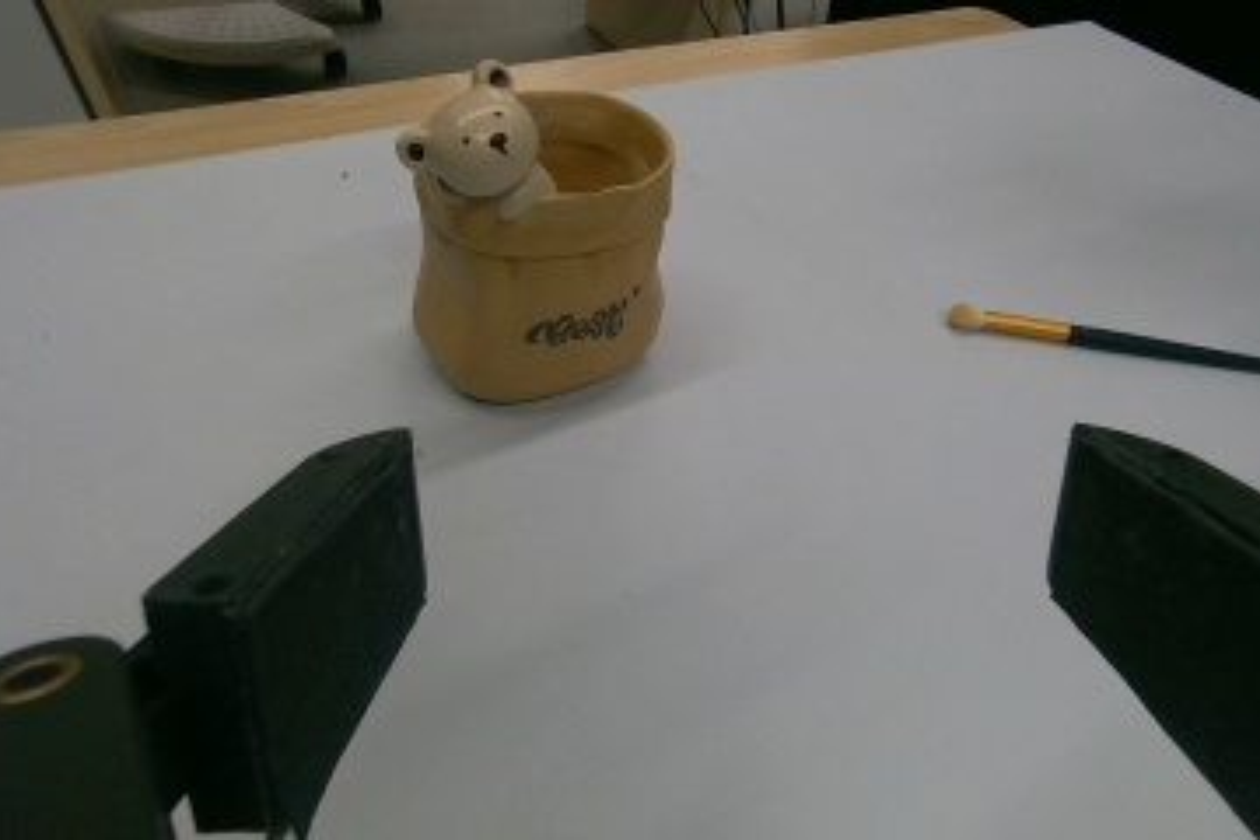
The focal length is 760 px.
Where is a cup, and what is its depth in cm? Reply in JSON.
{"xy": [547, 264], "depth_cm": 22.0}
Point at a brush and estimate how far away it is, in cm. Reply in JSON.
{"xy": [1142, 344], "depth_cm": 31.0}
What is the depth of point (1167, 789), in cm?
19.1
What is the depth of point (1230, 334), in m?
0.330
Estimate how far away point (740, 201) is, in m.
0.364
